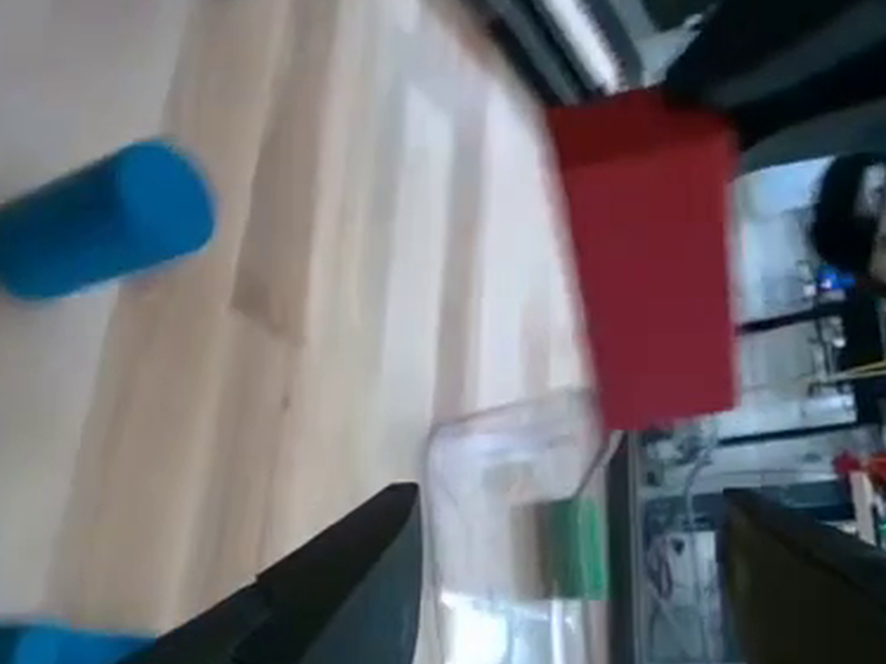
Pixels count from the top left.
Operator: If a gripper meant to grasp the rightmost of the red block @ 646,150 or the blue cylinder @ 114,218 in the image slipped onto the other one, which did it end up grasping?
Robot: the blue cylinder
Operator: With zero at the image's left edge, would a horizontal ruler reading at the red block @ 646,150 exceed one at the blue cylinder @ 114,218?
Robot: yes
